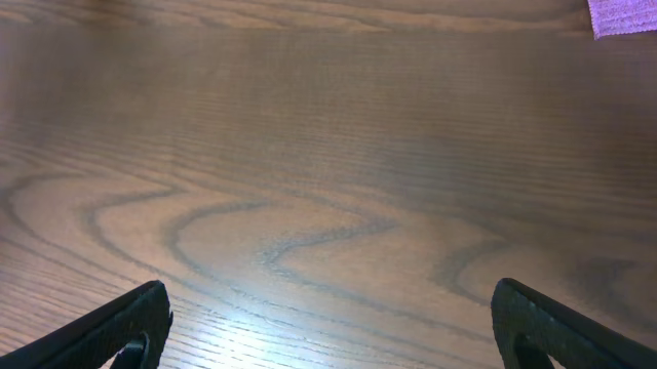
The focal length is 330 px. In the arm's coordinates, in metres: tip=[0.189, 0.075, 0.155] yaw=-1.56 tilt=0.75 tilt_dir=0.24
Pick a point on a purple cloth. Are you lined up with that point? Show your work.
Purple cloth: at (621, 16)
Going straight down, the gripper lands at: (370, 292)
Offset right in the image ≈ 0.201 m
Offset up in the image ≈ 0.206 m
Image right, in the arm's axes = (cos(yaw), sin(yaw)) = (cos(-1.56), sin(-1.56)) = (0.011, -1.000)
Image up, in the arm's axes = (-sin(yaw), cos(yaw)) = (1.000, 0.011)
Move = offset right * image right + offset up * image up = 0.201 * (0.011, -1.000) + 0.206 * (1.000, 0.011) = (0.208, -0.199) m
Goal = tip + move = (0.189, 0.075) + (0.208, -0.199) = (0.397, -0.124) m
Length of the move = sqrt(0.208^2 + (-0.199)^2) = 0.288 m
Lined up (within 0.02 m)? 0.288 >= 0.02, so no
